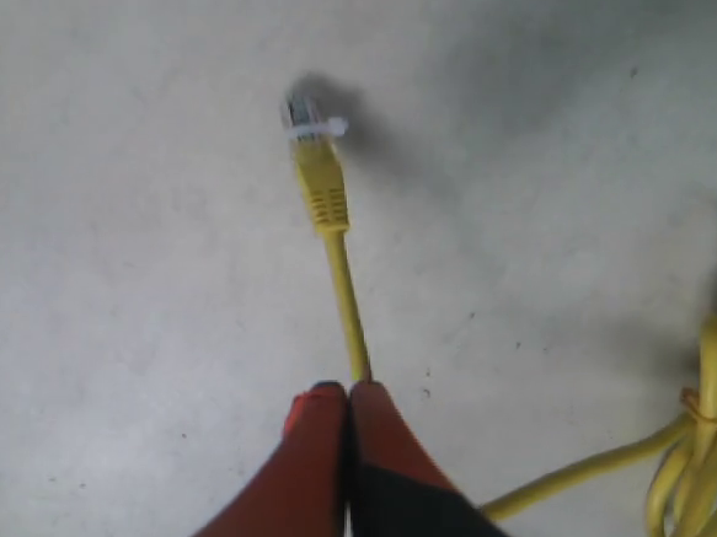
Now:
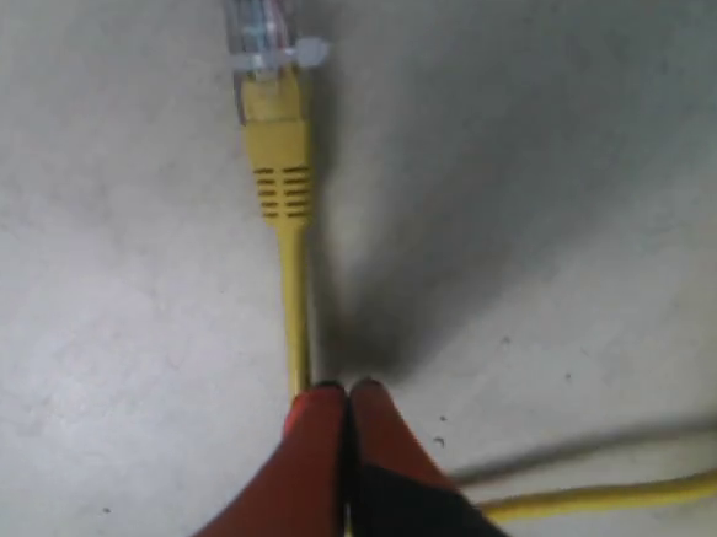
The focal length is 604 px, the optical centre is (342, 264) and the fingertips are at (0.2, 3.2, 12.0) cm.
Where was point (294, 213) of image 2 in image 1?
[339, 217]
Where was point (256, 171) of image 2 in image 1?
[310, 194]
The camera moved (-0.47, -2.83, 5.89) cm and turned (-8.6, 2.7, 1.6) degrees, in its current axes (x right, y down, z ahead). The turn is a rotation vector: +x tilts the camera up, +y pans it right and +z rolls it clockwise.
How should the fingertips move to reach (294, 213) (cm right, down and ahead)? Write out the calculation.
Same point in image 1: (339, 217)
Lens distortion: small
Corrected for the turn = (339, 217) rotated by (8.6, -2.7, -1.6) degrees = (307, 124)
Shift in y = 124 - 213 = -89 px
Pixels from centre = 124 - 264 = -140 px
Depth = (focal length × move down - pixels from centre × move ahead) / shift = (604 × (-2.83) - (-140) × 5.89) / (-89) = (-1709.32 - (-824.6)) / (-89) = -884.72 / (-89) = 9.9 cm
Right of the camera = (x - centre x) × depth / focal length = (294 - 342) × 9.9 / 604 = -0.8 cm
Down from the camera = (y - centre y) × depth / focal length = (213 - 264) × 9.9 / 604 = -0.8 cm
From the fingertips = (right, down, depth) - fingertips = (-0.8, -0.8, 9.9) - (0.2, 3.2, 12.0) = (-1.0, -4.0, -2.1) cm
Would closing now pinch that exact spot? no
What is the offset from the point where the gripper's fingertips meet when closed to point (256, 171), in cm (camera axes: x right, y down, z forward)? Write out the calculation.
Same point in image 1: (310, 194)
Lens distortion: small
Corrected for the turn = (310, 194) rotated by (8.6, -2.7, -1.6) degrees = (277, 101)
Shift in y = 101 - 171 = -70 px
Pixels from centre = 101 - 264 = -163 px
Depth = (focal length × move down - pixels from centre × move ahead) / shift = (604 × (-2.83) - (-163) × 5.89) / (-70) = (-1709.32 - (-960.07)) / (-70) = -749.25 / (-70) = 10.7 cm
Right of the camera = (x - centre x) × depth / focal length = (256 - 342) × 10.7 / 604 = -1.5 cm
Down from the camera = (y - centre y) × depth / focal length = (171 - 264) × 10.7 / 604 = -1.6 cm
From the fingertips = (right, down, depth) - fingertips = (-1.5, -1.6, 10.7) - (0.2, 3.2, 12.0) = (-1.7, -4.8, -1.3) cm
Would closing now pinch that exact spot? no
